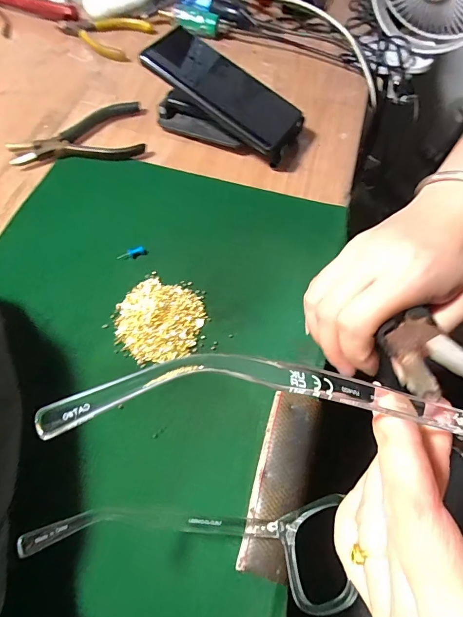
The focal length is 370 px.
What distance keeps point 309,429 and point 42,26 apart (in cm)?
62.7

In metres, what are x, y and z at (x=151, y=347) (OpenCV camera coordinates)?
(-0.064, 0.031, 0.294)

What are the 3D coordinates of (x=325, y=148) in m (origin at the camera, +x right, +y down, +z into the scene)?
(0.105, -0.179, 0.411)

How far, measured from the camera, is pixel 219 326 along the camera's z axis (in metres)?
0.308

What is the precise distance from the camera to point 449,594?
0.099 metres

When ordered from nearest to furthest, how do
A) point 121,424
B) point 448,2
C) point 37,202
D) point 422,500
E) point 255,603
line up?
point 422,500
point 255,603
point 121,424
point 37,202
point 448,2

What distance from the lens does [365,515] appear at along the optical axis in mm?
146

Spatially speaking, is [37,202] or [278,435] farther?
[37,202]

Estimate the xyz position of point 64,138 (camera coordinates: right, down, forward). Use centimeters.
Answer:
(-18.1, -18.4, 39.9)

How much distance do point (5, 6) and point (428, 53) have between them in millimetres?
584

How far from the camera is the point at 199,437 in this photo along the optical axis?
0.887ft

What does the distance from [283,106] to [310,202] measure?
0.110 m

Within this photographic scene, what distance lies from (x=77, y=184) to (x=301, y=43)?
34.8 centimetres

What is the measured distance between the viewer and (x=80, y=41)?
19.05 inches

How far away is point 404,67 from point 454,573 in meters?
0.547

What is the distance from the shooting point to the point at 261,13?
1.728 ft

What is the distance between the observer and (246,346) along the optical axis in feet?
0.987

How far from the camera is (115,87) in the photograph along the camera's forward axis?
44.9cm

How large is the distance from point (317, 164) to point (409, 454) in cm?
35.0

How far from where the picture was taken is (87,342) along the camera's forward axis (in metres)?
0.302

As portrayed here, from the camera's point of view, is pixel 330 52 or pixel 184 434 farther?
pixel 330 52

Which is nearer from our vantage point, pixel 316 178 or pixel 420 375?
pixel 420 375

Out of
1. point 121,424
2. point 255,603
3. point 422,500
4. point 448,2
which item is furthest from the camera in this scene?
point 448,2
